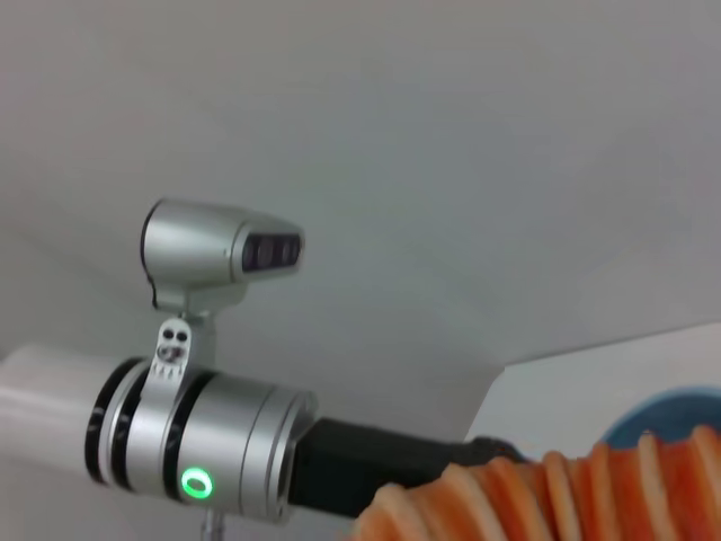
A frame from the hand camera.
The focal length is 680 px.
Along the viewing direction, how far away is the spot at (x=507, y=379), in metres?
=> 0.81 metres.
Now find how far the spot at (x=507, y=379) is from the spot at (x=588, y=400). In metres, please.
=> 0.18 metres.
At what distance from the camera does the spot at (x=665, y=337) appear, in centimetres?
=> 60 centimetres.
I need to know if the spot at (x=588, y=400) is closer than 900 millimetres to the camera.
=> Yes.
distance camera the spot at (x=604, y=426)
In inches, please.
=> 23 inches.
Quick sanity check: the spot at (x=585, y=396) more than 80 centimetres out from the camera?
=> No.
